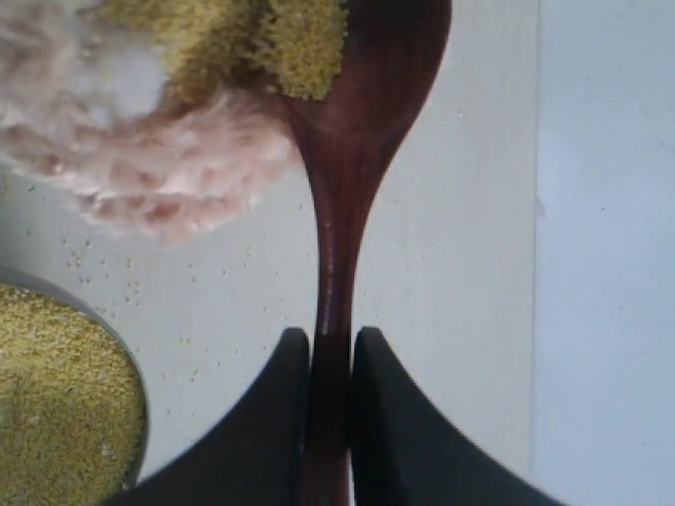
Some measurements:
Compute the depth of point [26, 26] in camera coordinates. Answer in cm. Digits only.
10.6
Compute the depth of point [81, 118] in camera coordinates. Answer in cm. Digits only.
12.0
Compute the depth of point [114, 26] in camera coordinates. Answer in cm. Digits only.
11.1
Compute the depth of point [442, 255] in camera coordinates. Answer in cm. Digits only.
46.3
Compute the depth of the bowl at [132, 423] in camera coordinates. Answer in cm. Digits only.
23.4
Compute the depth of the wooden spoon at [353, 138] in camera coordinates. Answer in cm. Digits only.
10.1
